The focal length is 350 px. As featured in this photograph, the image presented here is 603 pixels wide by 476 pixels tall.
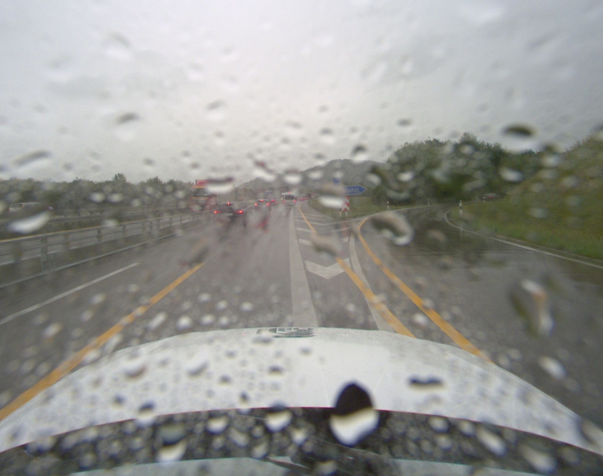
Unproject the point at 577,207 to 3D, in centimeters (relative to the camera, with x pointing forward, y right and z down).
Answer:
(1667, 1251, -148)

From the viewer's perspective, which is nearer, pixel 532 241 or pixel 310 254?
pixel 532 241

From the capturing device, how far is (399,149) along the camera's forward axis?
64.7 meters

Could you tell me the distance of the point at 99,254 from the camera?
30.7 ft

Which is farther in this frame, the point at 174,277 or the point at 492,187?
the point at 492,187

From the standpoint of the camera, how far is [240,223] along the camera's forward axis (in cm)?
1778

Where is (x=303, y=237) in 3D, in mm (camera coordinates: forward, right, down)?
(28959, 44, -137)

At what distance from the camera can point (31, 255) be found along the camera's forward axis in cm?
673

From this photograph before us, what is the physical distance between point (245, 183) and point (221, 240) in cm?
313

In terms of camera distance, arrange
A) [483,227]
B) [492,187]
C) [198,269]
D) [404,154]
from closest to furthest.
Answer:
[198,269] → [483,227] → [404,154] → [492,187]

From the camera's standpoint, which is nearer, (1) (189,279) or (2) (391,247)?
(1) (189,279)

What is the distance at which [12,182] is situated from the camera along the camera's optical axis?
50530 millimetres

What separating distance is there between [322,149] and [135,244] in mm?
27551

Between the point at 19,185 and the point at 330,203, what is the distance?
53.4m

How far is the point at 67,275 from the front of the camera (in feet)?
27.2

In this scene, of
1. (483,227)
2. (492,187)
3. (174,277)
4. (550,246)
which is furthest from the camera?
(492,187)

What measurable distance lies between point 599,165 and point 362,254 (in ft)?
50.6

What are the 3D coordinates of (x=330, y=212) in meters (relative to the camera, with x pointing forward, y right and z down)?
(28.79, 2.28, -2.12)

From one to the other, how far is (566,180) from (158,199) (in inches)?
865

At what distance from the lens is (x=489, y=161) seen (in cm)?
7679

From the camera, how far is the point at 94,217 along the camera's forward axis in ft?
31.9

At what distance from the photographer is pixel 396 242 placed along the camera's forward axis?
91.9 ft

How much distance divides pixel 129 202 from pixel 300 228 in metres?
19.8
